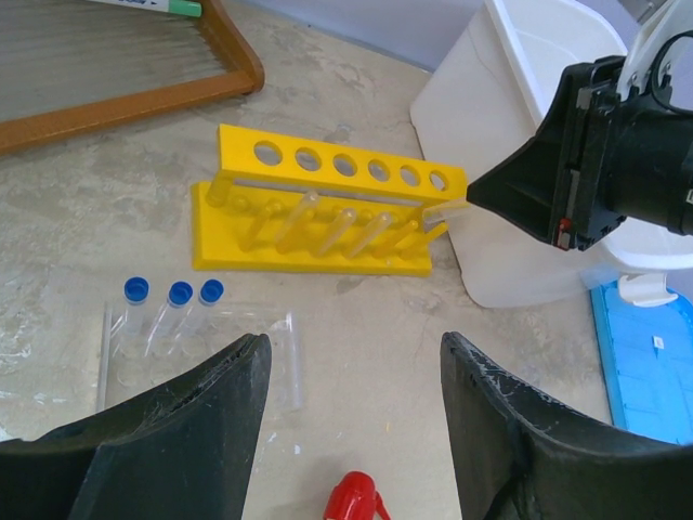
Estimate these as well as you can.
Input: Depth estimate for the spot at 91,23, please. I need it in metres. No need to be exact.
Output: 0.43 metres
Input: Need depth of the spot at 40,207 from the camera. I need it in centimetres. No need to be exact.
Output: 35 centimetres
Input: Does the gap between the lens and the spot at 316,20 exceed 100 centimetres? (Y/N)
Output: N
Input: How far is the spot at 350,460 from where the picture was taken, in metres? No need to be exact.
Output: 0.37 metres
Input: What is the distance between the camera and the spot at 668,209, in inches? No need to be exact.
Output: 8 inches
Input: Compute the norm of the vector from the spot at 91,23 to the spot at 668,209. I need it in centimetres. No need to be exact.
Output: 48 centimetres
